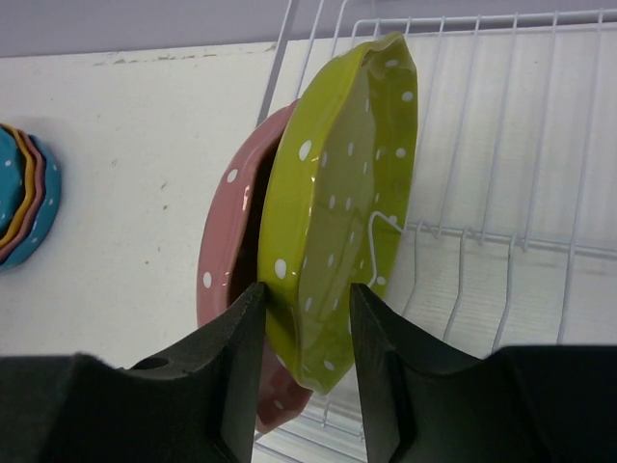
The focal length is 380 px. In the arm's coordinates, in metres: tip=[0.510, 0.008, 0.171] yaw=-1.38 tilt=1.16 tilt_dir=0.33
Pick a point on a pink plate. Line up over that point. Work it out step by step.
Pink plate: pixel (228, 255)
Spot straight below the gripper: (308, 293)
Offset right in the image ~ -0.032 m
Offset up in the image ~ 0.016 m
Image right, in the arm's axes = (cos(yaw), sin(yaw)) = (cos(-1.38), sin(-1.38)) = (0.190, -0.982)
Image up, in the arm's axes = (-sin(yaw), cos(yaw)) = (0.982, 0.190)
Move = offset right * image right + offset up * image up = -0.032 * (0.190, -0.982) + 0.016 * (0.982, 0.190) = (0.010, 0.034) m
Target = tip + move = (0.510, 0.008) + (0.010, 0.034) = (0.520, 0.042) m
Distance to move = sqrt(0.010**2 + 0.034**2) = 0.035 m
Lined up already (within 0.02 m)? 0.035 >= 0.02, so no
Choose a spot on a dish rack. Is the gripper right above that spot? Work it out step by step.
Dish rack: pixel (508, 250)
Spot straight below the gripper: (308, 293)
Offset right in the image ~ 0.106 m
Offset up in the image ~ 0.051 m
Image right, in the arm's axes = (cos(yaw), sin(yaw)) = (cos(-1.38), sin(-1.38)) = (0.190, -0.982)
Image up, in the arm's axes = (-sin(yaw), cos(yaw)) = (0.982, 0.190)
Move = offset right * image right + offset up * image up = 0.106 * (0.190, -0.982) + 0.051 * (0.982, 0.190) = (0.070, -0.094) m
Target = tip + move = (0.510, 0.008) + (0.070, -0.094) = (0.580, -0.086) m
Distance to move = sqrt(0.070**2 + (-0.094)**2) = 0.117 m
Lined up (within 0.02 m)? 0.117 >= 0.02, so no
